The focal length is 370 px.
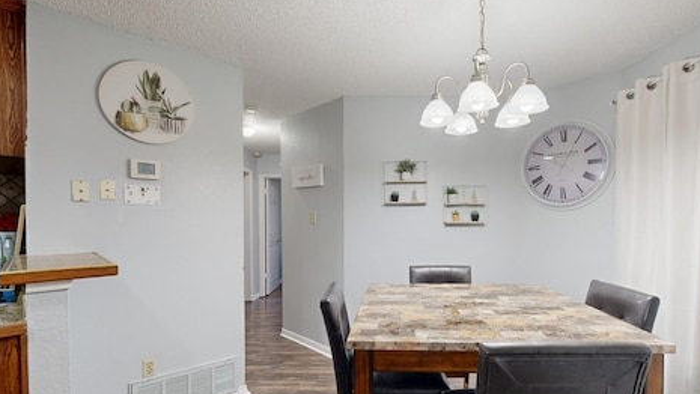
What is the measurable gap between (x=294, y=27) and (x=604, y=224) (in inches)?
103

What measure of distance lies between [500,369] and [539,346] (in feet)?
0.36

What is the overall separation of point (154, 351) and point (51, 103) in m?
1.49

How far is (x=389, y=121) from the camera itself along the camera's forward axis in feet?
11.0

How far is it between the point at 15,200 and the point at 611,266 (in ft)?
13.6

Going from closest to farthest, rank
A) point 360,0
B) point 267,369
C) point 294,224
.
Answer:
point 360,0 → point 267,369 → point 294,224

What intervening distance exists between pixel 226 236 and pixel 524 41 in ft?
7.71

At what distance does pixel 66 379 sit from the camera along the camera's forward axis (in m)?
1.32

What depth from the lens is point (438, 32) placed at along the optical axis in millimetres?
2241

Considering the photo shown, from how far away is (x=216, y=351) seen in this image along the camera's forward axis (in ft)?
8.41

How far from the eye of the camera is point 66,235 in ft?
6.94

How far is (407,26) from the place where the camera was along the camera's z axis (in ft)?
7.16

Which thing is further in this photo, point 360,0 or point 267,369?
point 267,369

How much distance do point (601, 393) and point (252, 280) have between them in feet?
18.1

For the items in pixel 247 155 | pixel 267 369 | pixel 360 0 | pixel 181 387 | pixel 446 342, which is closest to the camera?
pixel 446 342

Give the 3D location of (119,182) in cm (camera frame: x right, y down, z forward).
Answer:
(-132, -7, 229)

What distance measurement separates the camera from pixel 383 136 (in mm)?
3349

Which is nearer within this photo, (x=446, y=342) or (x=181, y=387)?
(x=446, y=342)

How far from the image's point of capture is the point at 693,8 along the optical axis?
1.87 m

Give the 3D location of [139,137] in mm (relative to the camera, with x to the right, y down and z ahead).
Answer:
(-1236, -340, 2363)

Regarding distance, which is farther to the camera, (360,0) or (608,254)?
(608,254)

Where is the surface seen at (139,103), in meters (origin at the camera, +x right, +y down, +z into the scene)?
(-1.24, -0.55, 2.38)

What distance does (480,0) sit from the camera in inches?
72.3
